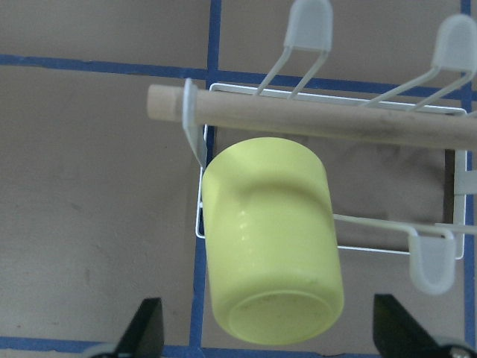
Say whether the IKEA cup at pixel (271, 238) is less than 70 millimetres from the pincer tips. yes
